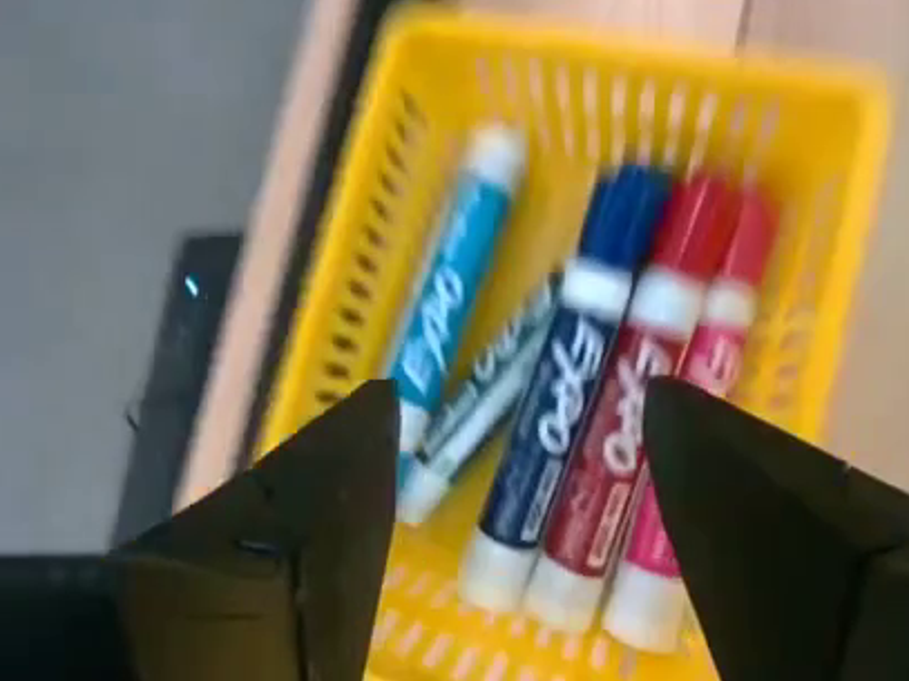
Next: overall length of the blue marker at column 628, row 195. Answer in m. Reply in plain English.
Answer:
Physically, the blue marker at column 628, row 195 is about 0.12m in length.
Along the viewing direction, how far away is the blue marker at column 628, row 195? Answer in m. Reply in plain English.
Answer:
The depth of the blue marker at column 628, row 195 is 0.18m.
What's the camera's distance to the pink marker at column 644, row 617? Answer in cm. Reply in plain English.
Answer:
Measured from the camera, the pink marker at column 644, row 617 is 17cm away.
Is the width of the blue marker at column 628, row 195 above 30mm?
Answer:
no
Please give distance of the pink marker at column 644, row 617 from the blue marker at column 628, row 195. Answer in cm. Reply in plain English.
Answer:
The Euclidean distance from the pink marker at column 644, row 617 to the blue marker at column 628, row 195 measures 10cm.
